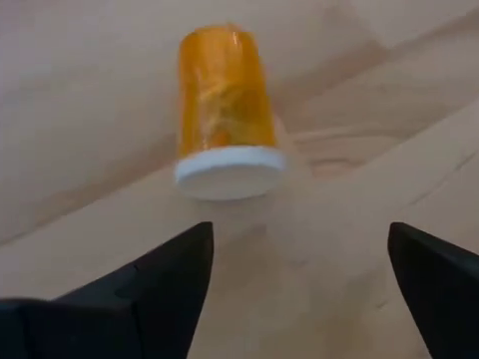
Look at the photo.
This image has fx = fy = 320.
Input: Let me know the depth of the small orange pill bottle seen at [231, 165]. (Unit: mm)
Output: 119 millimeters
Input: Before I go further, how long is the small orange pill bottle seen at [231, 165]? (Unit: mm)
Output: 77 millimeters
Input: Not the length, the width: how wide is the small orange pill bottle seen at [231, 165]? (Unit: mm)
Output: 37 millimeters
